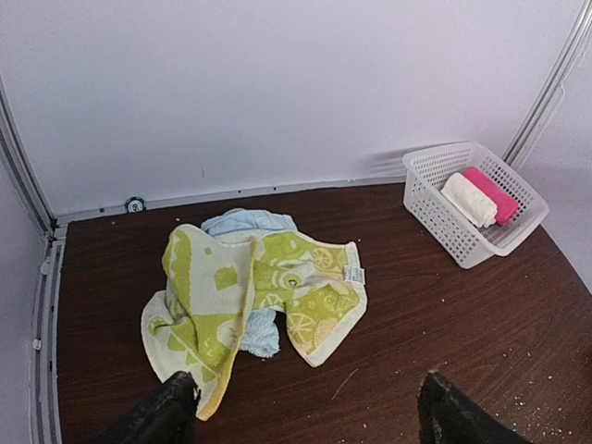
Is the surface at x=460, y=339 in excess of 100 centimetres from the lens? nope
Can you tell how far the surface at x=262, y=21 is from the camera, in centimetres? 35.7 centimetres
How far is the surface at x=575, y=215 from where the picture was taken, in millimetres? 648 millimetres
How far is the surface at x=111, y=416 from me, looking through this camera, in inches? 10.7 inches
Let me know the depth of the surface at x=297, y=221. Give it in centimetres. 53.7 centimetres
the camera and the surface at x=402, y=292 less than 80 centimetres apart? yep
